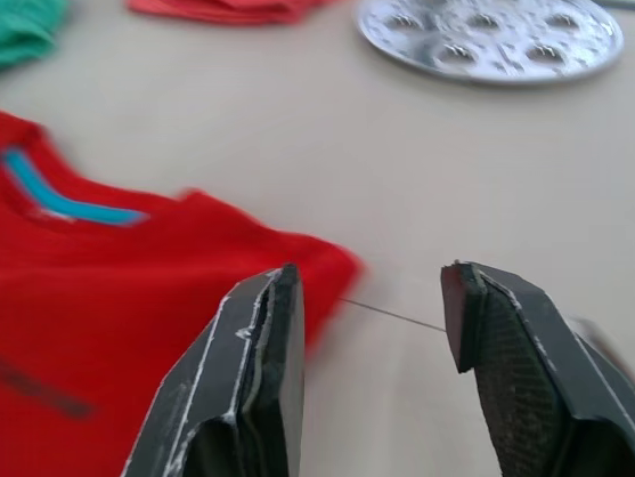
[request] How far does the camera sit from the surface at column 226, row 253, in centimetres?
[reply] roughly 18.2 cm
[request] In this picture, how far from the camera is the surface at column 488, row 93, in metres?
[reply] roughly 0.265 m
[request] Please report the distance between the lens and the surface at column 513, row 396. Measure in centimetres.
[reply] roughly 6.9 cm
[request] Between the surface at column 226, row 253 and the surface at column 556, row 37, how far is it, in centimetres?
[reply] roughly 27.4 cm
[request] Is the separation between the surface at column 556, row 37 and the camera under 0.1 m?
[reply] no
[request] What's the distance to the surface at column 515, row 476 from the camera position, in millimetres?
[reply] roughly 69 mm
